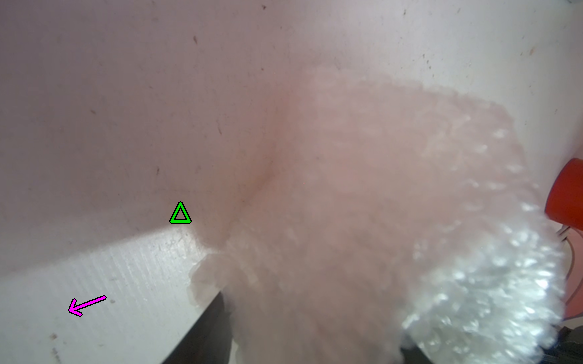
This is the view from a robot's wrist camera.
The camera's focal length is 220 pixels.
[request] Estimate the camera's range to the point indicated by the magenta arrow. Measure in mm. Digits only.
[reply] 107
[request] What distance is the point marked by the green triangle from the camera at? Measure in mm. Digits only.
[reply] 115
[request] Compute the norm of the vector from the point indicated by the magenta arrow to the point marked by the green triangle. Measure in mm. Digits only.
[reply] 64
